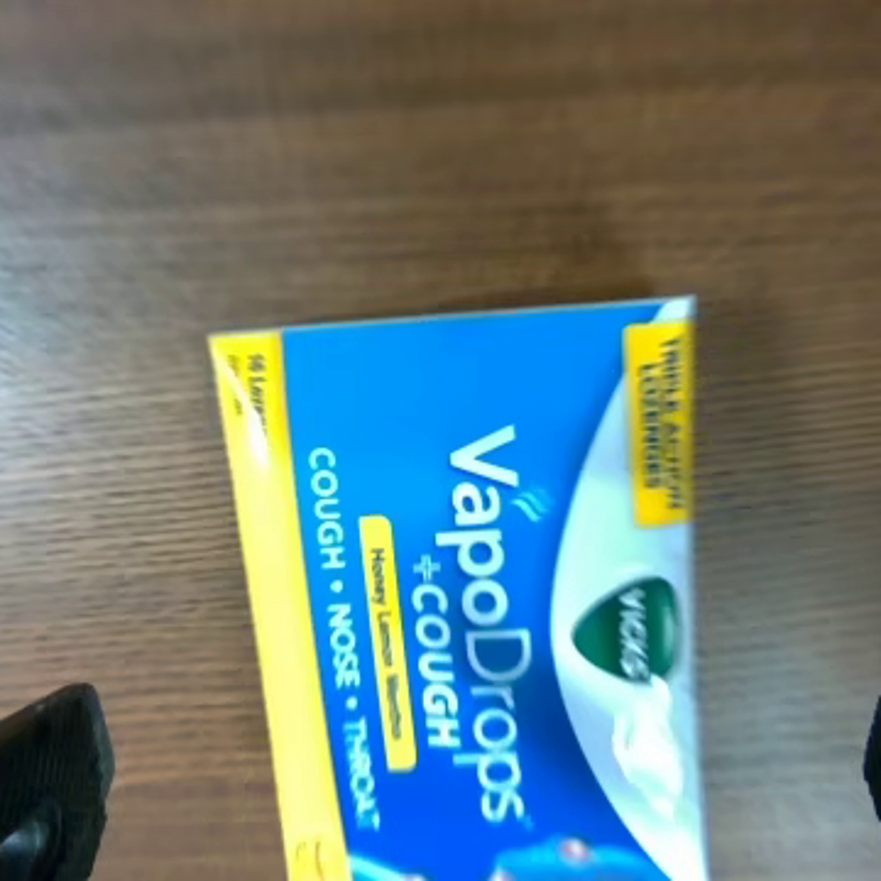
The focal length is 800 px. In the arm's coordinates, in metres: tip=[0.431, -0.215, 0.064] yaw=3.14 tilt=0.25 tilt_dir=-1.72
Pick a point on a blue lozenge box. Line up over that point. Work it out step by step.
Blue lozenge box: at (458, 444)
Spot straight below the gripper: (500, 598)
Error right in the picture ≈ -0.007 m
Error up in the picture ≈ 0.027 m
Picture right, in the arm's axes = (cos(yaw), sin(yaw)) = (cos(3.14), sin(3.14)) = (-1.000, 0.002)
Picture up, in the arm's axes = (-sin(yaw), cos(yaw)) = (-0.002, -1.000)
Move = error right × picture right + error up × picture up = -0.007 × (-1.000, 0.002) + 0.027 × (-0.002, -1.000) = (0.007, -0.027) m
Target = tip + move = (0.431, -0.215) + (0.007, -0.027) = (0.438, -0.242) m
Distance to move = √(0.007² + (-0.027)²) = 0.028 m
Lined up to begin with (within 0.02 m)? 0.028 ≥ 0.02, so no
